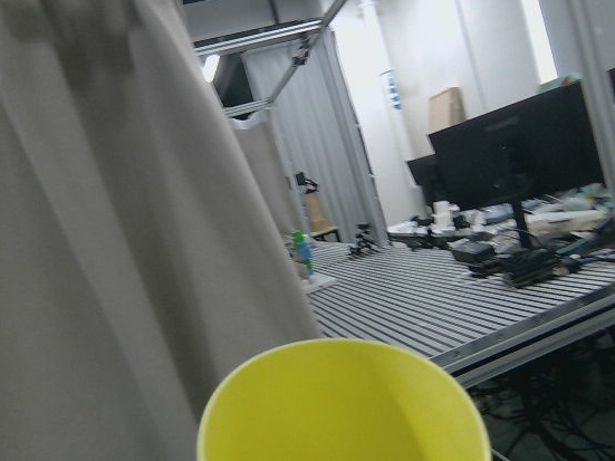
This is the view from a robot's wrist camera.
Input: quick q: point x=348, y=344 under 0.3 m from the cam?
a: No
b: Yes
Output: b
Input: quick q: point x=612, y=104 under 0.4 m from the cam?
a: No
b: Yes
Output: a
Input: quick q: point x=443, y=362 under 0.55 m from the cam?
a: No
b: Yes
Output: a
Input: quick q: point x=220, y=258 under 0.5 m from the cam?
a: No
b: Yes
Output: a
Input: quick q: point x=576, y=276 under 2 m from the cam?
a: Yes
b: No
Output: a
